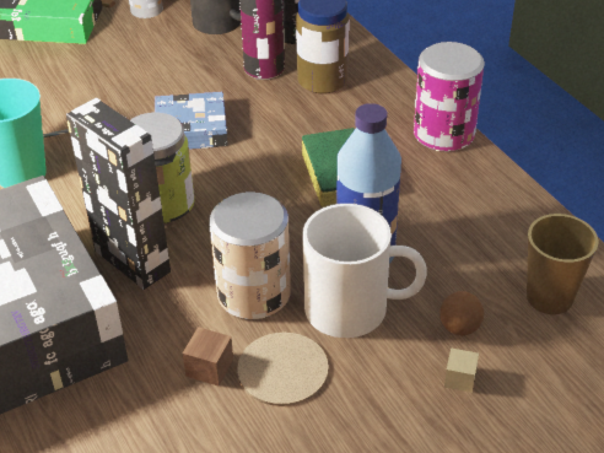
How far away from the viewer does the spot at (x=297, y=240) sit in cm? 111 centimetres or so.
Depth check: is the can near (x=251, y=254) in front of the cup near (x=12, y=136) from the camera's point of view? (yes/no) Yes
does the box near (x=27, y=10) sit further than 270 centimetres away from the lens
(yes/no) No
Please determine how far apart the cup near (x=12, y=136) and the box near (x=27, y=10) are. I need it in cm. 33 centimetres or so.
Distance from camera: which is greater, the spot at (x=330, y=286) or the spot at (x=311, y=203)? The spot at (x=311, y=203) is deeper.
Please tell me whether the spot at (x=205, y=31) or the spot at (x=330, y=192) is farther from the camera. I'd go with the spot at (x=205, y=31).
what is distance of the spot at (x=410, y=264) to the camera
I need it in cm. The depth is 108 centimetres.
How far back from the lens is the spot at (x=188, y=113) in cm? About 123 centimetres from the camera.
